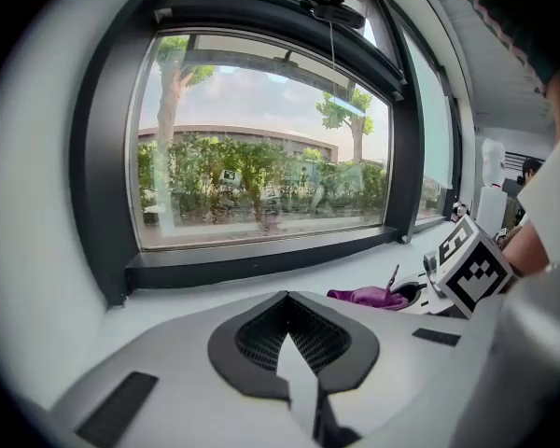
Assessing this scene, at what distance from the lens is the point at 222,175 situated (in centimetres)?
30.7

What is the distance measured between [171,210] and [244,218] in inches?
6.95

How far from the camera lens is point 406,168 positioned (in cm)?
42.8

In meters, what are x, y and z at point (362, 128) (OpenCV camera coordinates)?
(0.299, -0.351, 0.410)

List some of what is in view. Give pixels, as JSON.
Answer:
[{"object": "glass", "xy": [267, 155]}]

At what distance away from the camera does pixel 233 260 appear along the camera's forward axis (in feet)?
0.88

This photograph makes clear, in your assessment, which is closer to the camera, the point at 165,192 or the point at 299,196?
the point at 165,192

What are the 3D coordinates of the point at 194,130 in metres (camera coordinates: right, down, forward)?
(-0.194, -0.210, 0.257)

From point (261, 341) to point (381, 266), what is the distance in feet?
1.32

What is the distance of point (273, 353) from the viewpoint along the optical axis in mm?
81

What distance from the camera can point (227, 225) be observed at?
1.115 feet

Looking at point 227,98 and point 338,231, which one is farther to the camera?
point 338,231

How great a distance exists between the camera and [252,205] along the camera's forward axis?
1.149 feet

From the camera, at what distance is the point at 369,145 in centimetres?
43.9

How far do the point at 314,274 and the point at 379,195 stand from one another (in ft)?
1.54

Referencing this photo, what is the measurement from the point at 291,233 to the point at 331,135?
12.87 inches

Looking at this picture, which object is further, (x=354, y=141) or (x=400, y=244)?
(x=400, y=244)

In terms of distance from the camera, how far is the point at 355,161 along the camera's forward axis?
0.43 m
